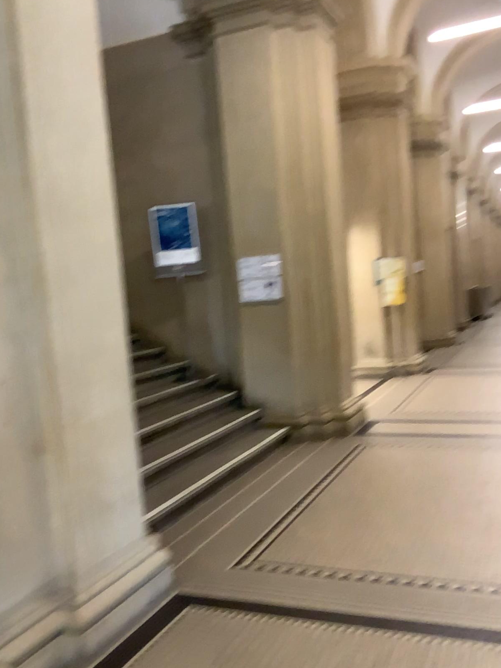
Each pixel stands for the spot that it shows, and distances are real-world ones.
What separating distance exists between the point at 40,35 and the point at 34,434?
1677 mm

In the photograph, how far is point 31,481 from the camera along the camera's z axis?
277 cm

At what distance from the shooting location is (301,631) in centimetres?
288

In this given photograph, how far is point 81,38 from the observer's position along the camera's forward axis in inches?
120

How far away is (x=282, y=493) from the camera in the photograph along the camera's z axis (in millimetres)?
4736

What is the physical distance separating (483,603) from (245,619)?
1.08 metres

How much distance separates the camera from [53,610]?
2.77m

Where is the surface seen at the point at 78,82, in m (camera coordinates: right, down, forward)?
(-0.78, -1.14, 3.03)

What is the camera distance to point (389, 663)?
257cm

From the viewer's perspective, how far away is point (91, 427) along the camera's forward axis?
9.89 ft

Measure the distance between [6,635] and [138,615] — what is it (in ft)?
2.28

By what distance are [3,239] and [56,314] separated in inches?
14.7

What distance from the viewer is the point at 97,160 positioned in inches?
123

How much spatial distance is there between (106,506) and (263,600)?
888 mm

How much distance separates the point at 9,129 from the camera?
8.81ft

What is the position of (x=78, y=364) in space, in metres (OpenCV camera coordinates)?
(-0.76, 0.14, 2.95)

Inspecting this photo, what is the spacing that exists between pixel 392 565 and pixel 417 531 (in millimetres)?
499

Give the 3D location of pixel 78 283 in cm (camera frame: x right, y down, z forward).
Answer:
(-77, -23, 298)
